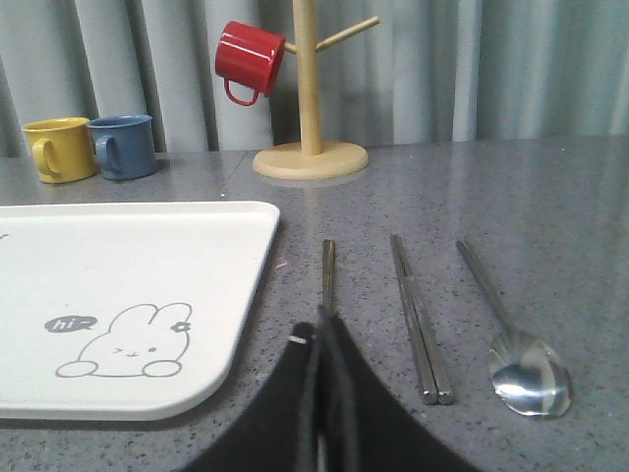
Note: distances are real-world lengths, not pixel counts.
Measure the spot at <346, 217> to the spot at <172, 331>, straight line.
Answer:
About 20.9 centimetres
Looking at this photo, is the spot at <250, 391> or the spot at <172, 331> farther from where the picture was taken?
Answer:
The spot at <172, 331>
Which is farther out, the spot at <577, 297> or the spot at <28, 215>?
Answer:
The spot at <28, 215>
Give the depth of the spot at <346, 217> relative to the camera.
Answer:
About 44.9 centimetres
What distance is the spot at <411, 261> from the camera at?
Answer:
About 36.1 centimetres
